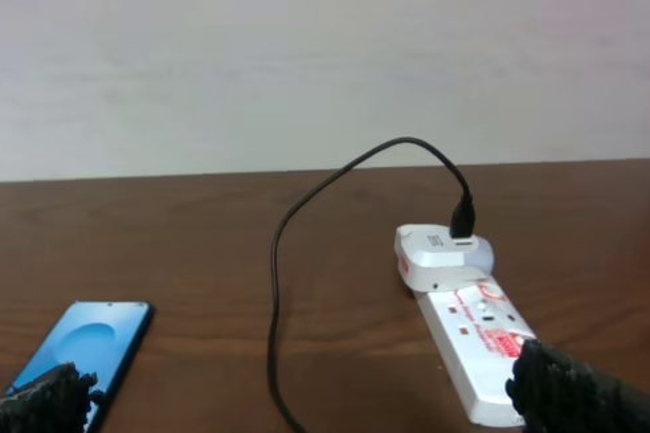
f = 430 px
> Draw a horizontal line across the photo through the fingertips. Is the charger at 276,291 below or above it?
In the photo, the charger at 276,291 is above the fingertips.
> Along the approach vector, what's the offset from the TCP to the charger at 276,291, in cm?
Around 25.2 cm to go.
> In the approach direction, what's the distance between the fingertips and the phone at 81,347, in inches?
7.4 in or so.
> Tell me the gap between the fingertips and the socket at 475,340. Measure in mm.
About 237 mm from the socket at 475,340.
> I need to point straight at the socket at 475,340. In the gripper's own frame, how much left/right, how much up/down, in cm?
Move 12.9 cm right and 11.3 cm down.
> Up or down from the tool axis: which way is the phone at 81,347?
The gripper should go down.
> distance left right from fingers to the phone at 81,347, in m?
Around 0.155 m left.
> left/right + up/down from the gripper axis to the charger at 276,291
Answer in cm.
Move 0.8 cm left and 13.0 cm down.
